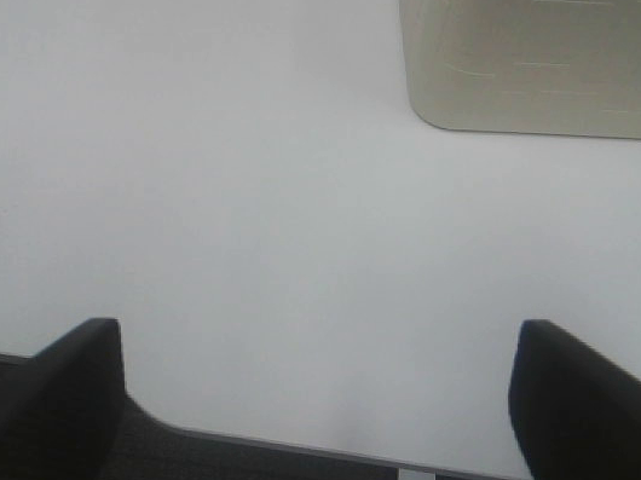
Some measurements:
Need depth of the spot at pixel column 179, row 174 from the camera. 42.0 cm, roughly.
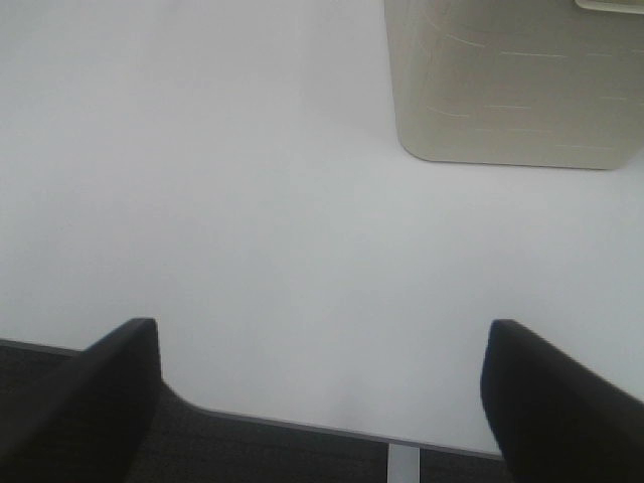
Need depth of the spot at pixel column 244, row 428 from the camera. 33.1 cm, roughly.
